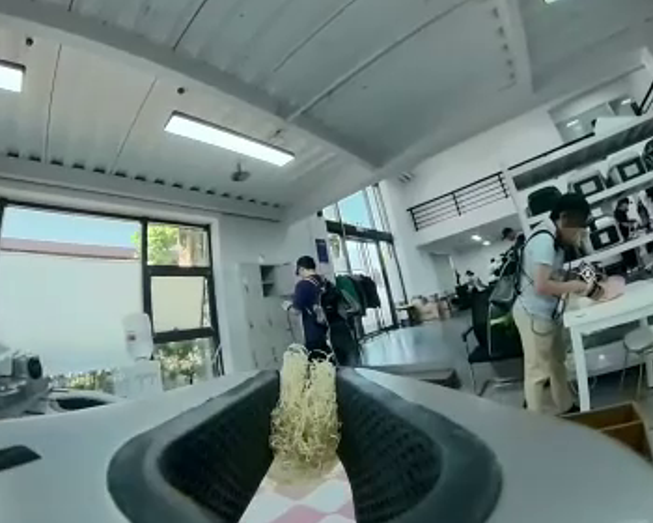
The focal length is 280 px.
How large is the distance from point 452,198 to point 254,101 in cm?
383.5

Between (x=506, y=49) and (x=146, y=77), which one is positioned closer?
(x=146, y=77)

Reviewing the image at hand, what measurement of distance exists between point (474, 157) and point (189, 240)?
4821mm

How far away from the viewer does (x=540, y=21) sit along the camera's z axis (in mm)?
1576

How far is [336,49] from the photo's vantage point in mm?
1786

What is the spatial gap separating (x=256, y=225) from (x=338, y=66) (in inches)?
110.65

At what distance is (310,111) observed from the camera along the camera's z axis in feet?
8.053

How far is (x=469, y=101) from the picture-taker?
2657mm

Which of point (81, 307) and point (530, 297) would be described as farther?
point (81, 307)

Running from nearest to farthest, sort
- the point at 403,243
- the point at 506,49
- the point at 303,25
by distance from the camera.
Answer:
the point at 303,25 < the point at 506,49 < the point at 403,243

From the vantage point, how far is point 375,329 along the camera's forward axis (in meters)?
4.931

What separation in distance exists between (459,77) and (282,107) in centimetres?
174.7

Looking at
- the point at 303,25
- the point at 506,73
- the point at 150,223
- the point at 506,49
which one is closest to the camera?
the point at 303,25

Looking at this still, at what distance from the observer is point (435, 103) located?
2.632 metres

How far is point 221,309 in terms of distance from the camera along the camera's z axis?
145.45 inches

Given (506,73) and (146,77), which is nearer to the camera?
(146,77)

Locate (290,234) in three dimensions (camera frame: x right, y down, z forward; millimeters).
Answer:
(-627, -462, 4792)

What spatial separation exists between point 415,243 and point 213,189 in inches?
139.10

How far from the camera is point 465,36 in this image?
1766mm

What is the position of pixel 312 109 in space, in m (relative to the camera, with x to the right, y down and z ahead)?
(-0.123, -1.438, 2.431)

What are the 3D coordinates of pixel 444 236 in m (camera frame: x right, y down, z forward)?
(2.125, -0.425, 4.852)

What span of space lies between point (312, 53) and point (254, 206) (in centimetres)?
277.8

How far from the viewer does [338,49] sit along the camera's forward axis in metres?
1.790
